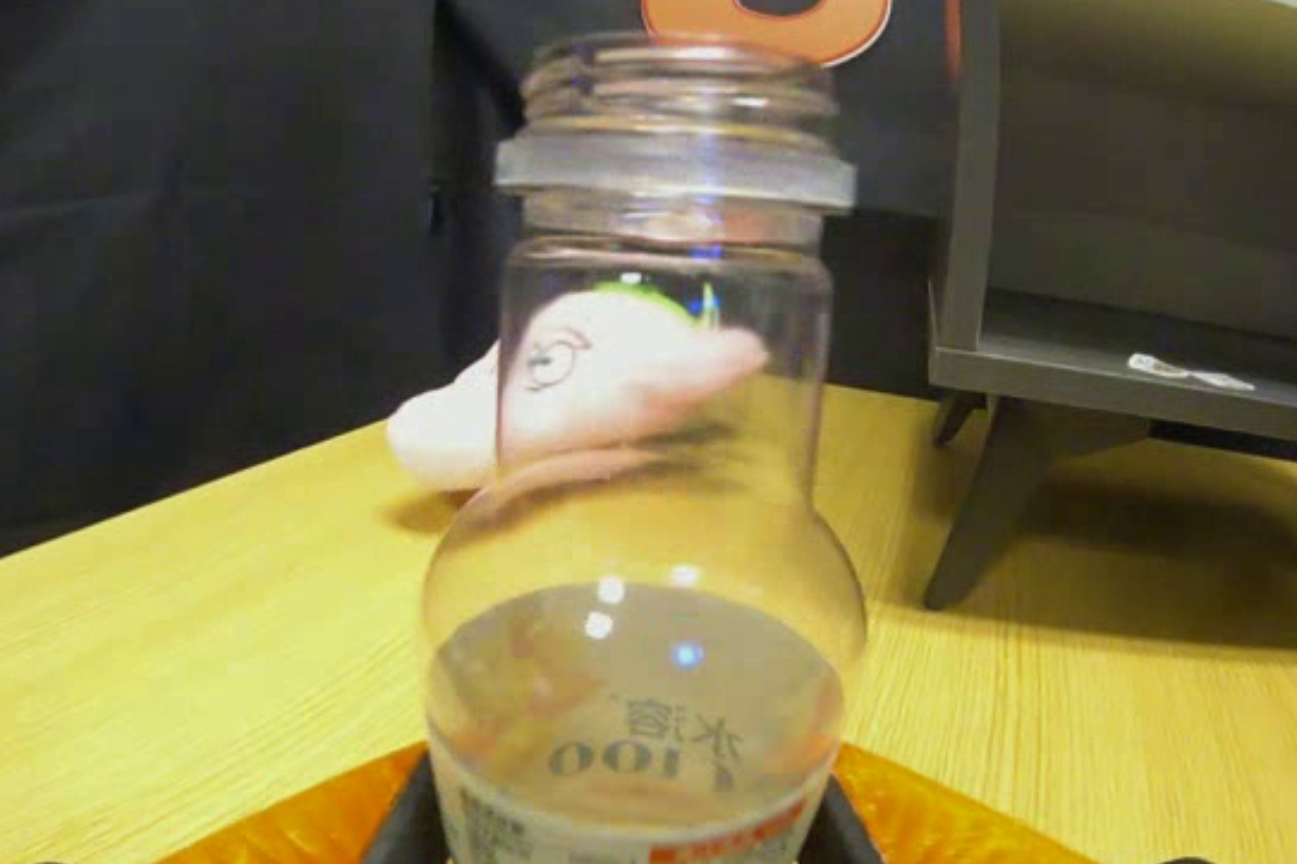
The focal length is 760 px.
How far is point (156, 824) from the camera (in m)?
0.164
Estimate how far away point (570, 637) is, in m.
0.088
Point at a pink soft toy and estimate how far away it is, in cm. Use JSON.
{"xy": [620, 357], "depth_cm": 9.2}
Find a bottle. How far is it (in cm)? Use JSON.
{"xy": [642, 592], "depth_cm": 9.0}
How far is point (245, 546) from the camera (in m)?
0.339
